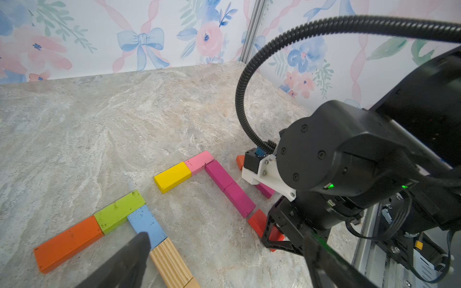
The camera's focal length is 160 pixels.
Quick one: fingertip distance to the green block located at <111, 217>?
210 millimetres
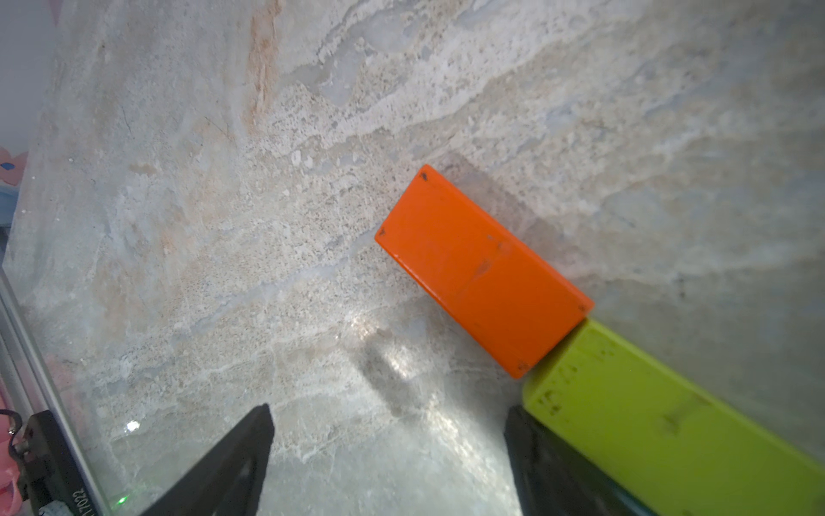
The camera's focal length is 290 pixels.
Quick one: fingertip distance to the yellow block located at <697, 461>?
77 millimetres
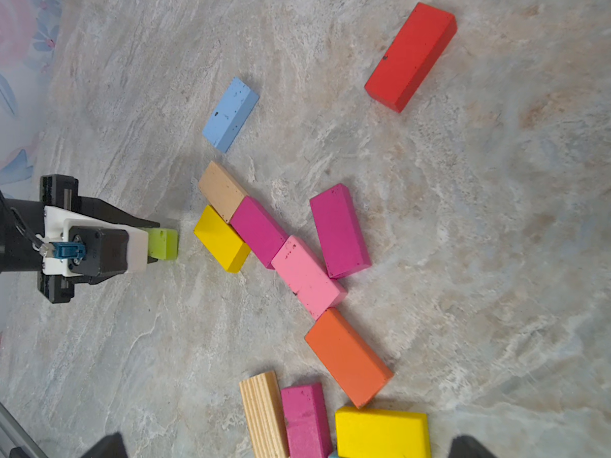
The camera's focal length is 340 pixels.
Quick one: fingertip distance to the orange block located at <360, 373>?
142 millimetres
